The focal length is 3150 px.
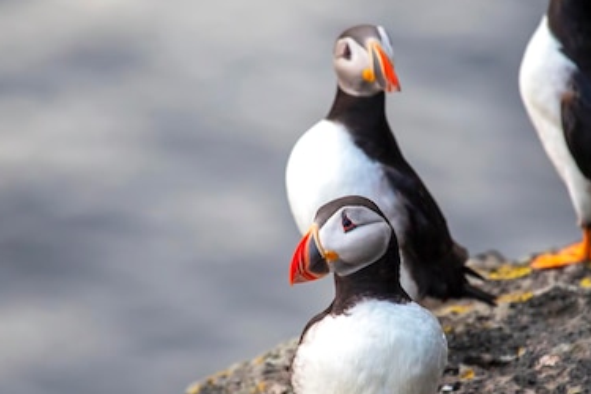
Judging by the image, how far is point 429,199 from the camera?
38.1 ft

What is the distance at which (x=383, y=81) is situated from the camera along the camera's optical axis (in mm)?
10778

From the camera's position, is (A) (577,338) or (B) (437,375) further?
(A) (577,338)

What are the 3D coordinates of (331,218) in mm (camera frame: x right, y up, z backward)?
(100, -59, -8734)

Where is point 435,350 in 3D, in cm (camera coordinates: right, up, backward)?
(39, -42, -871)

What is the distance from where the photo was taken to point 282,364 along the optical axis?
439 inches

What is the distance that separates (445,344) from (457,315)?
260cm

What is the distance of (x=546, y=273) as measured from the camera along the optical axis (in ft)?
41.0

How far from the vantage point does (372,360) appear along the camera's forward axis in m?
8.56

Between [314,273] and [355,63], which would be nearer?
[314,273]

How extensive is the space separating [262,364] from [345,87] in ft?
3.43

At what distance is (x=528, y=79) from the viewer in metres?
13.4

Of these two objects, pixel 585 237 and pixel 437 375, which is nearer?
pixel 437 375

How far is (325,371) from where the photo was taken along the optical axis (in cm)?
863

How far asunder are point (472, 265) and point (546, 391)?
3.37 meters

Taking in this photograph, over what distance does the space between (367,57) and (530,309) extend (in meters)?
1.13

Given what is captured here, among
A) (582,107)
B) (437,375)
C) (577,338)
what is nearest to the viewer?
(437,375)

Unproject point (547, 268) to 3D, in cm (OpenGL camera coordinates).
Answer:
(101, -29, -1261)

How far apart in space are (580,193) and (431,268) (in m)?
1.96

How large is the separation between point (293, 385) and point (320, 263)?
376 millimetres

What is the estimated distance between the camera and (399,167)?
11476 millimetres

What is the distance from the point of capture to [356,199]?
29.1ft

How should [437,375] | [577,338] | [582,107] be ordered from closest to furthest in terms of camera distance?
1. [437,375]
2. [577,338]
3. [582,107]
